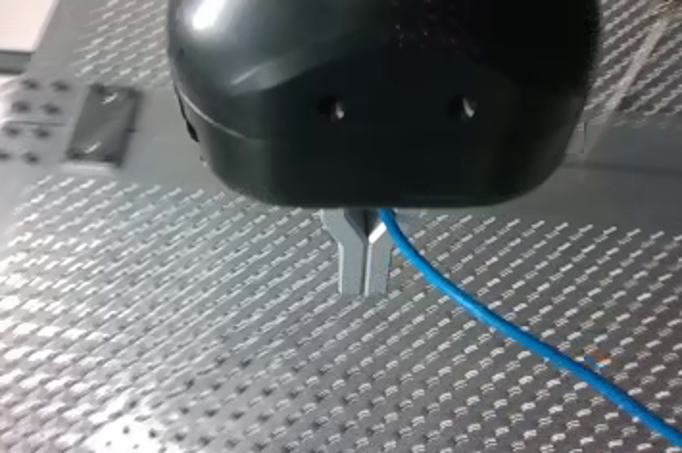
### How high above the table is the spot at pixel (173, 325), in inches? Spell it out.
zero inches

